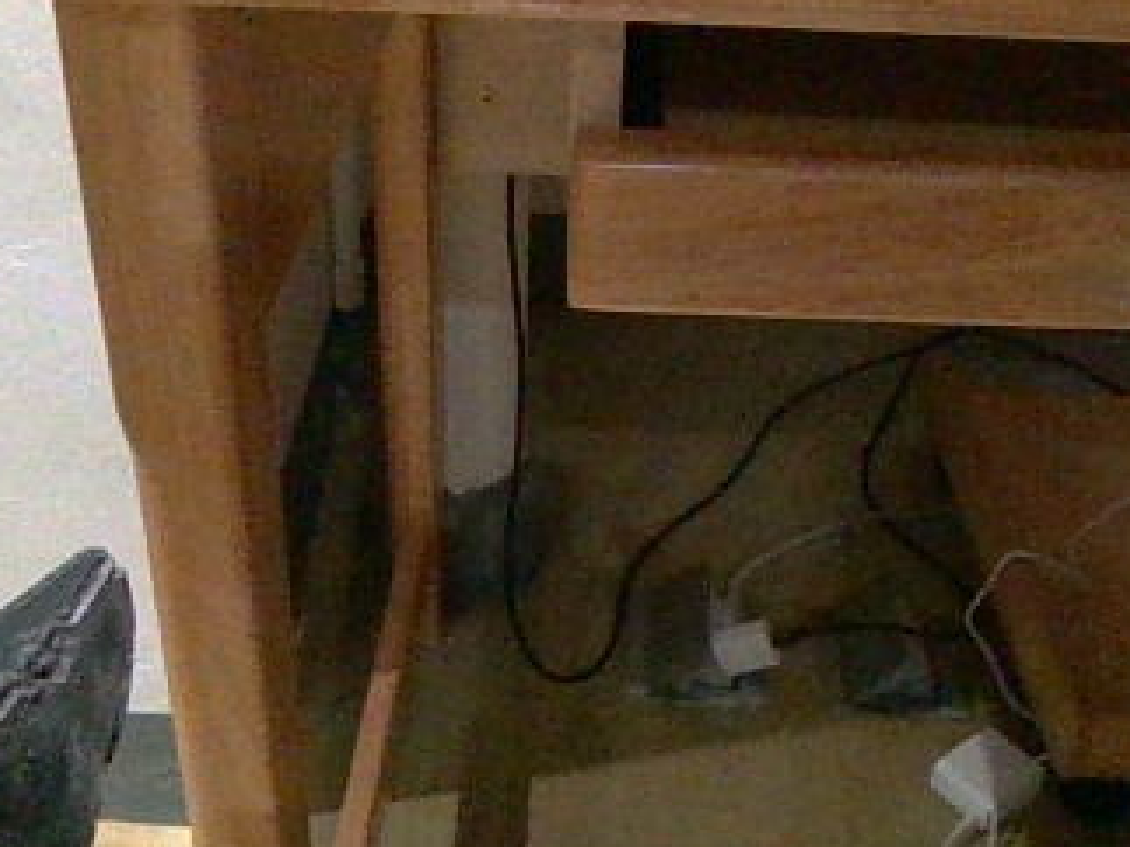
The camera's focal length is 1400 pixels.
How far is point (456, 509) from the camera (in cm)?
112.8
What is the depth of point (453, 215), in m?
0.972
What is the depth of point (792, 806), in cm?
101.7
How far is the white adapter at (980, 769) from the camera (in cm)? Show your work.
Physical size: about 6.3 cm
Edge pixels: (958, 743), (1017, 812)
Apparent size = sqrt((1017 - 958)^2 + (812 - 743)^2) = 91 px
Depth = focal length * physical size / apparent size = 1400 * 6.3 / 91 = 96.9 cm
